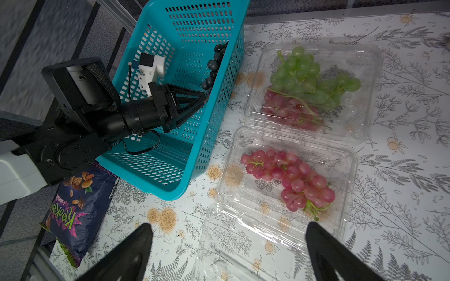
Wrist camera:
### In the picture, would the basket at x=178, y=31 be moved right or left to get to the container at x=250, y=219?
right

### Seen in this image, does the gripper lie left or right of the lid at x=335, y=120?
left

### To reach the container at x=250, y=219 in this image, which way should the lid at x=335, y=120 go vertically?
down

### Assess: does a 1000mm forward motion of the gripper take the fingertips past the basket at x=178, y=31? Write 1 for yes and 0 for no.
1

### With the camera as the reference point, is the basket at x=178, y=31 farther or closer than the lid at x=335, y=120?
farther

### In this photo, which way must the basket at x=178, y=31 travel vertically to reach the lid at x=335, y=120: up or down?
down

